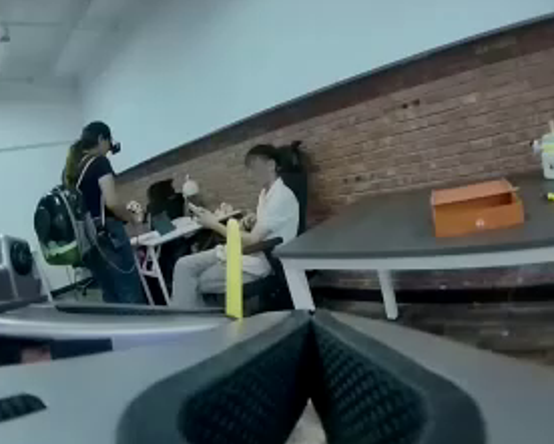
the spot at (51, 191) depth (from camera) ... 1.7 meters.
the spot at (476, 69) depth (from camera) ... 1.1 meters.
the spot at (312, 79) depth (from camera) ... 1.6 meters.
